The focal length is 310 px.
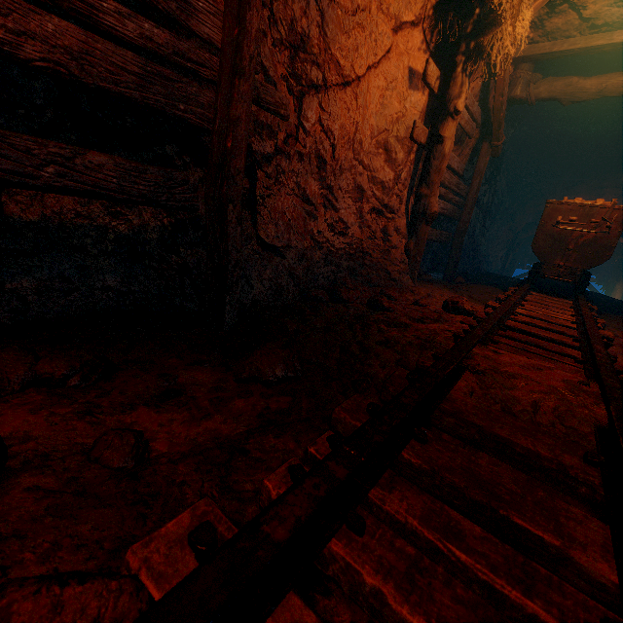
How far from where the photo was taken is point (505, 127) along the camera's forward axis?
27.0ft

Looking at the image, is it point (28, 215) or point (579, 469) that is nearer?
point (579, 469)

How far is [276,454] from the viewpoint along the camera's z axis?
1290 millimetres

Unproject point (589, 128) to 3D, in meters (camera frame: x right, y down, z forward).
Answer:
(7.94, -5.24, 8.90)

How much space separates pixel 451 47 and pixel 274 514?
5.80 meters

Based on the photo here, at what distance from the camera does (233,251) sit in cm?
222

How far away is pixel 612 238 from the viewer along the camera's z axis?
448 cm

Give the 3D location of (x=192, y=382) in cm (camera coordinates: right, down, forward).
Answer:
(-65, 38, 169)

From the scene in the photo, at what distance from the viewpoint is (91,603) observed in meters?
0.53

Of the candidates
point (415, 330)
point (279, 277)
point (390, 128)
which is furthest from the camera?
point (390, 128)

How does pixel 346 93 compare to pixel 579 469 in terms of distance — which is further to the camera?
pixel 346 93

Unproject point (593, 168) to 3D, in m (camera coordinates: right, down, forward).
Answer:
(8.91, -4.51, 9.84)

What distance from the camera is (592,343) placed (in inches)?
94.9

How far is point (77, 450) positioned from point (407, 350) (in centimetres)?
181

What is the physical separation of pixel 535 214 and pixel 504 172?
3.85 metres

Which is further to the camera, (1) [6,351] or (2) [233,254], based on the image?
(2) [233,254]

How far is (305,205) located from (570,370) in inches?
115

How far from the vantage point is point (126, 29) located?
164cm

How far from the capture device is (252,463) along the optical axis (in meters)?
1.22

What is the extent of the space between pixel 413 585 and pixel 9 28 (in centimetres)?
245

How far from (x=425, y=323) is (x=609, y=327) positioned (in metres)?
4.17

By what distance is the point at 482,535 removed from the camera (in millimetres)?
817

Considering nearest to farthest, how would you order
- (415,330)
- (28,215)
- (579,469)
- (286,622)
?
(286,622), (579,469), (28,215), (415,330)
